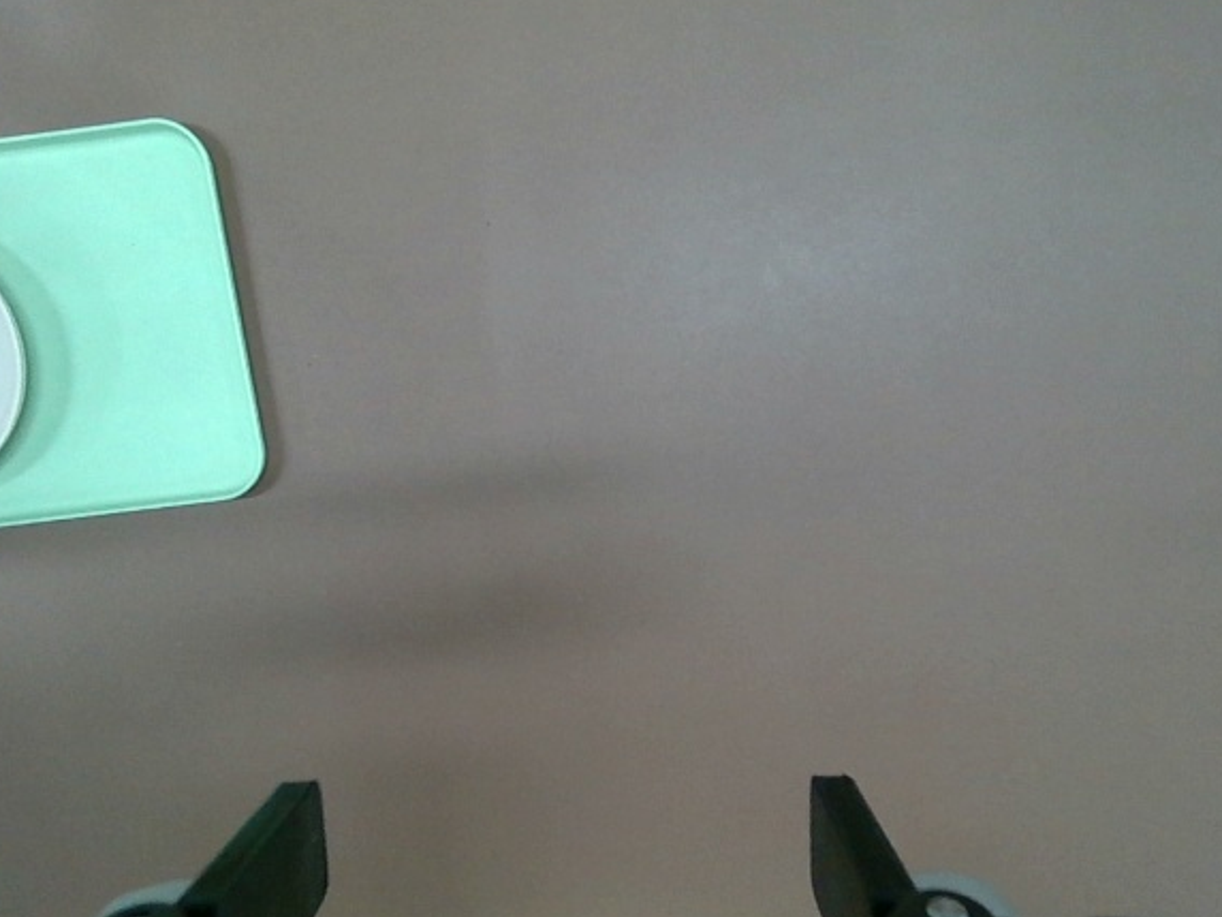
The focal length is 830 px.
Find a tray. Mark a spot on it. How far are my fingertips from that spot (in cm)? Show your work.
Where the fingertips would meet: pixel (568, 789), depth ≈ 16.4 cm
Tray: pixel (92, 227), depth ≈ 57.7 cm
Ahead = object depth - fingertip depth = 57.7 - 16.4 = 41.3 cm
Right of the fingertips ≈ -36.2 cm
Down from the fingertips ≈ -24.4 cm
Total distance = √(ahead² + right² + down²) = √(41.3² + (-36.2)² + (-24.4)²) = 60.1 cm
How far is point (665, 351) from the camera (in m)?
0.584
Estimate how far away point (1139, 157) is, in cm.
55.5
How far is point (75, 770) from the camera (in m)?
0.645
